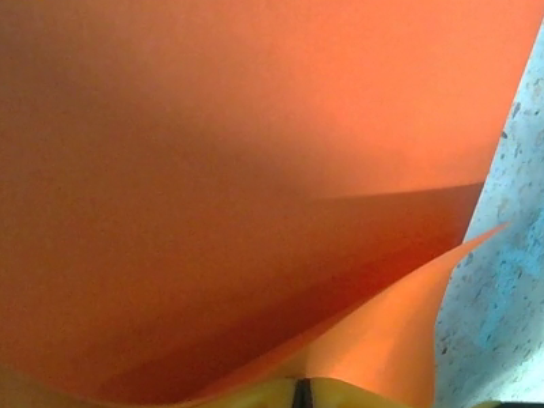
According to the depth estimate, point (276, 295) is 3.1 inches from the camera.
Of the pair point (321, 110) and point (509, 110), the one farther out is point (509, 110).
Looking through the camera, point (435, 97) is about 3.3 inches away.
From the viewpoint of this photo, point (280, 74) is 2.5 inches away.
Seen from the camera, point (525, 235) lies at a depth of 5.1 inches.
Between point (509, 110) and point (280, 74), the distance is 2.2 inches.
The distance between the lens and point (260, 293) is 3.0 inches.
